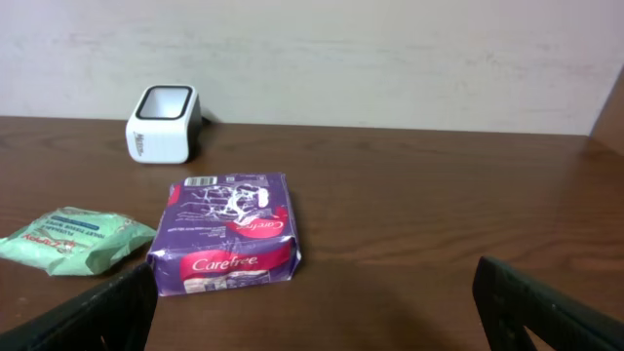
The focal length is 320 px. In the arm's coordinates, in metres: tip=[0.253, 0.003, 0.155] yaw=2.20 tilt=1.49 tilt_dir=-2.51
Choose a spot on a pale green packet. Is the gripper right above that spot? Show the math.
Pale green packet: pixel (76, 240)
Spot straight below the gripper: below the image
Offset right in the image ≈ -0.213 m
Offset up in the image ≈ 0.155 m
Image right, in the arm's axes = (cos(yaw), sin(yaw)) = (cos(2.20), sin(2.20)) = (-0.589, 0.808)
Image up, in the arm's axes = (-sin(yaw), cos(yaw)) = (-0.808, -0.589)
Move = offset right * image right + offset up * image up = -0.213 * (-0.589, 0.808) + 0.155 * (-0.808, -0.589) = (0.000, -0.263) m
New position = tip + move = (0.253, 0.003) + (0.000, -0.263) = (0.253, -0.260) m
Distance to move = sqrt(0.000^2 + (-0.263)^2) = 0.263 m
Lined up (within 0.02 m)? 0.263 >= 0.02, so no
